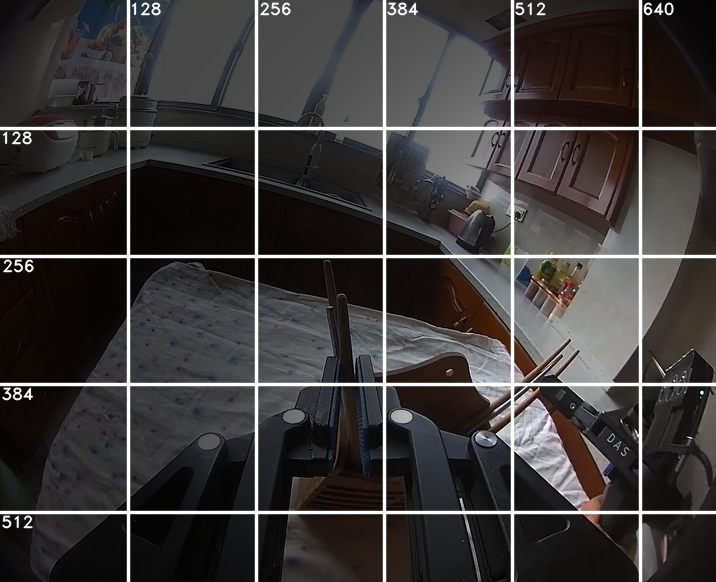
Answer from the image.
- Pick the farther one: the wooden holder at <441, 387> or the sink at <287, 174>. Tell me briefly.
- Probably the sink.
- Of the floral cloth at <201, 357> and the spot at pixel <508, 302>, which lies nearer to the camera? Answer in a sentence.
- Pretty sure it's the floral cloth at <201, 357>.
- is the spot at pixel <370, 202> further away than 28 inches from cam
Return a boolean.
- True
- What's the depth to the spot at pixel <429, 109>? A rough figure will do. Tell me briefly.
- Around 60 inches.
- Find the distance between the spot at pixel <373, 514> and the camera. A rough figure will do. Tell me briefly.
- About 8 inches from the camera.
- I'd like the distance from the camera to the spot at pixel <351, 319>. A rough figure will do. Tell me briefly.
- Estimated at 19 inches.
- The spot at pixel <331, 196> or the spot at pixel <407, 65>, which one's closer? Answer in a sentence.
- That would be the spot at pixel <331, 196>.
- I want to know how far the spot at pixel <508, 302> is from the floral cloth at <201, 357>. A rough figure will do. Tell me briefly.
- 36 inches
